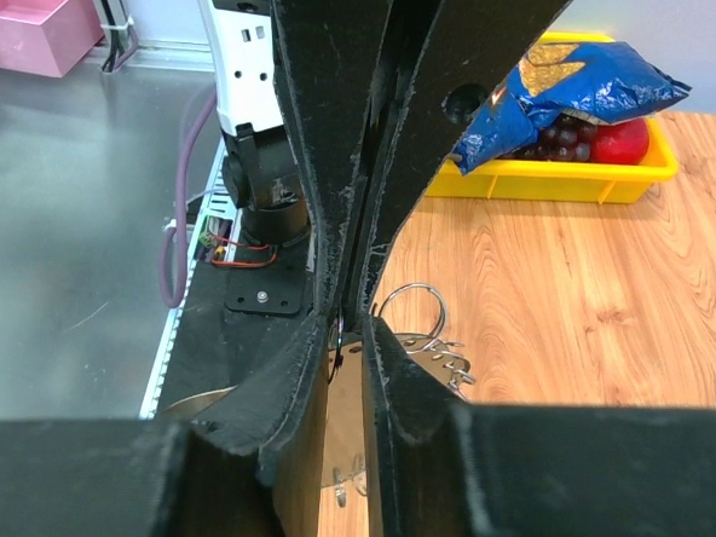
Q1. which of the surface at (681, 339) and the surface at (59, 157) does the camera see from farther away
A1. surface at (59, 157)

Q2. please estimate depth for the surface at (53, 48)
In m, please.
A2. 0.614

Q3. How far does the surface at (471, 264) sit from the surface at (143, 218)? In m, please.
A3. 0.338

